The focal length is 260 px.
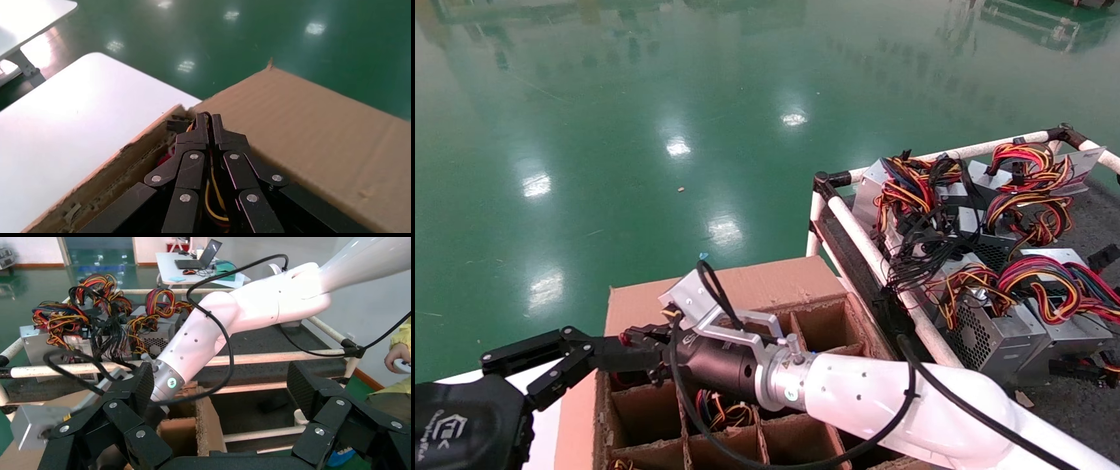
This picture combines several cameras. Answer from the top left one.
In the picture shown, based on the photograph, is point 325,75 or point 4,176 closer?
point 4,176

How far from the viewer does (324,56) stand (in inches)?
66.60

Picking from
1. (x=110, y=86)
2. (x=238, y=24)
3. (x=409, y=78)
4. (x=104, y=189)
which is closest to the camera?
(x=104, y=189)

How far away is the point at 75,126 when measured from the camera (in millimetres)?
603

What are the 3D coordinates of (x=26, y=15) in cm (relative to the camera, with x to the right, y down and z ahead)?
(-73.3, -41.2, 102.9)

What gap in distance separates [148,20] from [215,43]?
2.328 feet

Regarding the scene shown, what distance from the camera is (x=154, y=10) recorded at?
2.340 m

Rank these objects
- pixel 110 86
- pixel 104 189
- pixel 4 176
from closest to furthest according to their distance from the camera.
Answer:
pixel 104 189 → pixel 4 176 → pixel 110 86

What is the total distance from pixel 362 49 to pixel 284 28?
532 millimetres

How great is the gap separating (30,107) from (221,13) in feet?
5.975

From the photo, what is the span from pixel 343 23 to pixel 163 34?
4.323 ft

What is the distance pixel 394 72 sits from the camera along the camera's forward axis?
5.065 ft

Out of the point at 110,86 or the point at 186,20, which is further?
the point at 186,20

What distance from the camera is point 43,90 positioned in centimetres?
70.6

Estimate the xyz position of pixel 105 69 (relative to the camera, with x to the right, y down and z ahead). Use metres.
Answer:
(-0.289, -0.134, 0.739)

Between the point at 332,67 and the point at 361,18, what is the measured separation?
23.20 inches

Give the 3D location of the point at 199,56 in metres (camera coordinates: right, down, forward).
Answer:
(-0.044, -0.417, 1.838)

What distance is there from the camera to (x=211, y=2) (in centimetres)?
231.5

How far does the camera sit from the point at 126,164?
21.0 cm

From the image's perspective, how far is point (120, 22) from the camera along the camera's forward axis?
2.271 metres

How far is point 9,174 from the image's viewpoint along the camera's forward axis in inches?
20.92

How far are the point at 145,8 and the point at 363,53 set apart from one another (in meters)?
1.802

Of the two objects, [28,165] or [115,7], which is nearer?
[28,165]
